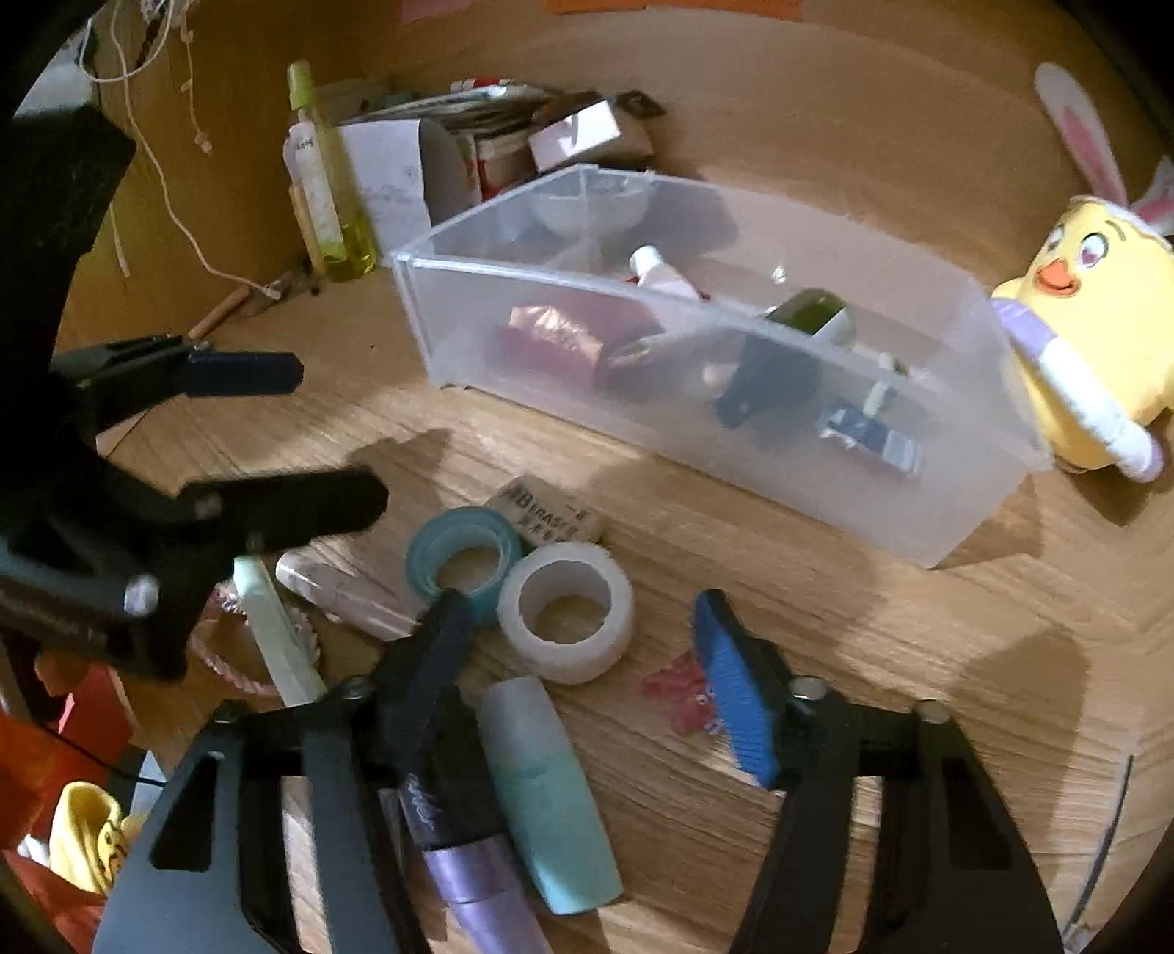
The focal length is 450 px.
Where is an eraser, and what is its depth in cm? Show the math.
Location: (551, 514)
Opposite edges: (527, 540), (567, 492)
Apparent size = sqrt((567 - 527)^2 + (540 - 492)^2) = 62 px
Real size ≈ 2.3 cm
Depth = focal length * real size / apparent size = 450 * 2.3 / 62 = 16.7 cm
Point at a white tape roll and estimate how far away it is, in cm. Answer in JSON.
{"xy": [565, 621], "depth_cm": 14.5}
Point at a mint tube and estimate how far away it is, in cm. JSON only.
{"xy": [551, 786], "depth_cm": 9.9}
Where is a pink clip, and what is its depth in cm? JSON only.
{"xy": [678, 694], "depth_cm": 12.6}
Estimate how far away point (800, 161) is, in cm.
24.8
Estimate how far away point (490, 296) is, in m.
0.160
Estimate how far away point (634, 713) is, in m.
0.124
